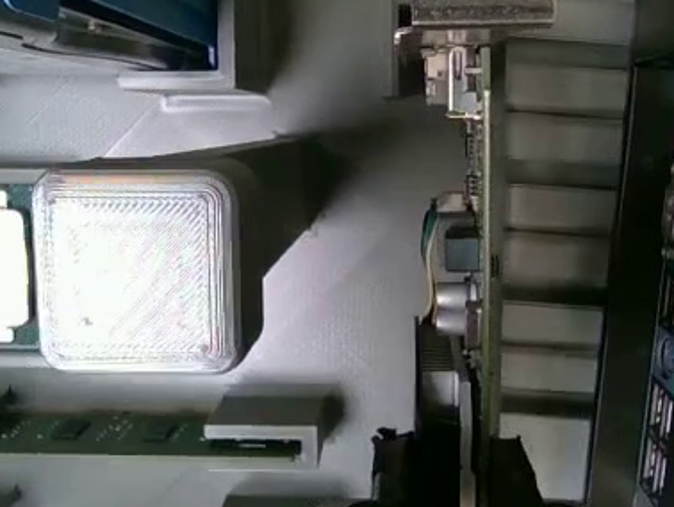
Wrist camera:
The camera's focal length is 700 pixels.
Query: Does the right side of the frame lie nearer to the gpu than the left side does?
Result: Yes.
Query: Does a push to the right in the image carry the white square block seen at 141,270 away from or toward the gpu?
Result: Toward.
